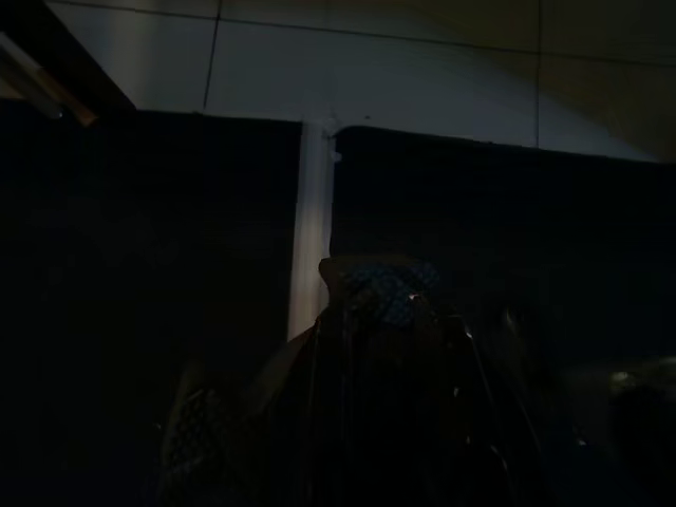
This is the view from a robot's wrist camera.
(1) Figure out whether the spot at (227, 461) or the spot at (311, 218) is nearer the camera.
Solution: the spot at (227, 461)
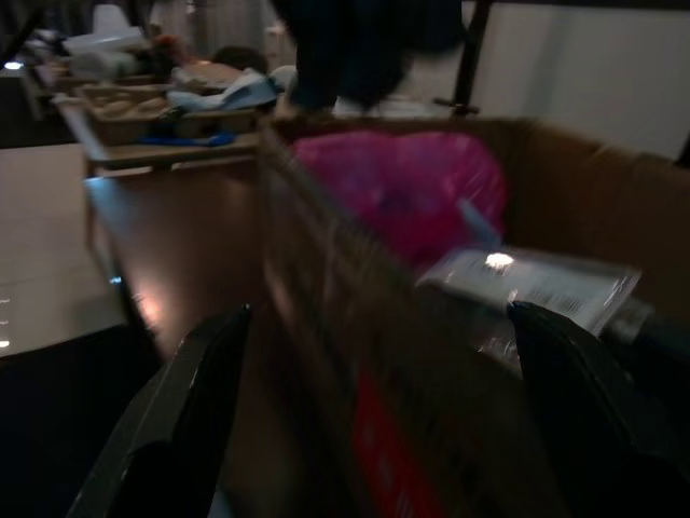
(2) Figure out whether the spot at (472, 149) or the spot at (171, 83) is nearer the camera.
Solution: the spot at (472, 149)
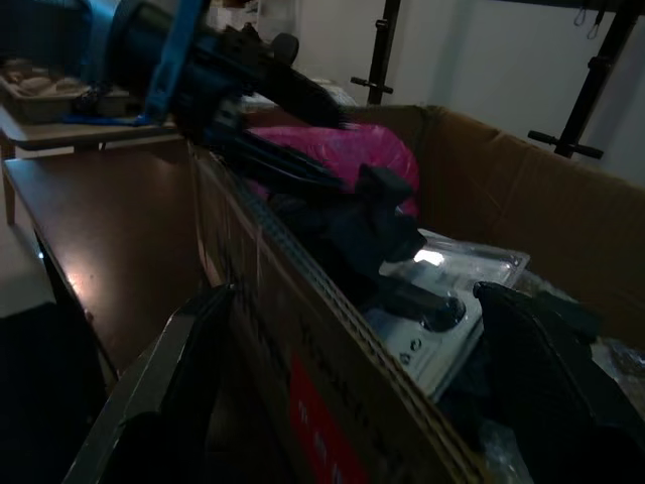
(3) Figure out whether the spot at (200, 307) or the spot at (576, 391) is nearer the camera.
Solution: the spot at (576, 391)
